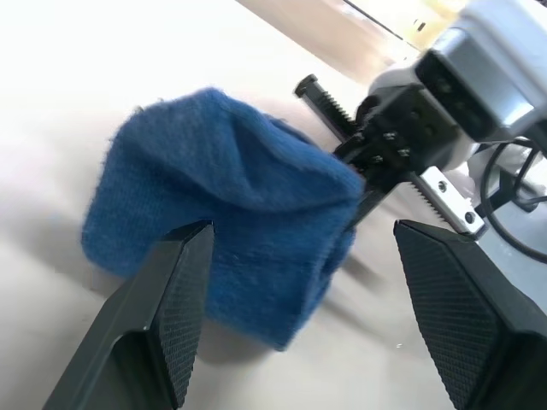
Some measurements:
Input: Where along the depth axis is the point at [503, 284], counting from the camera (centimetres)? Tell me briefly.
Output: About 6.4 cm from the camera.
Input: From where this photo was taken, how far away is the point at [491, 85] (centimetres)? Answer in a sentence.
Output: The point at [491, 85] sits about 9.0 cm away.
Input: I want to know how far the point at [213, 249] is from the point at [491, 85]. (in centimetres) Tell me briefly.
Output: Looks like 9.5 cm.
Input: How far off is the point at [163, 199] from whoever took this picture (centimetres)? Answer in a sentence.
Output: The point at [163, 199] sits about 11.1 cm away.
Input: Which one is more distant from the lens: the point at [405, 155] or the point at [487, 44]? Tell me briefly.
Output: Farther: the point at [405, 155]
